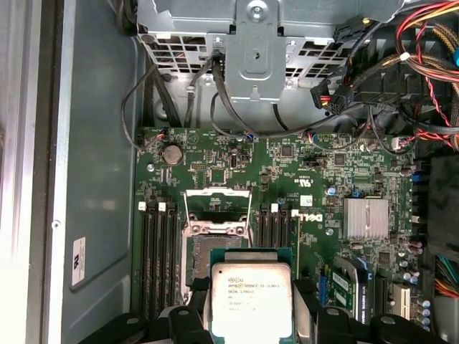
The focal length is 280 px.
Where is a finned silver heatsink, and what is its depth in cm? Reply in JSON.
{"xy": [366, 214], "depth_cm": 30.0}
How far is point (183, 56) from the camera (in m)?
0.273
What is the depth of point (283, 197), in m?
0.308
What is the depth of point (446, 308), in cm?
28.5
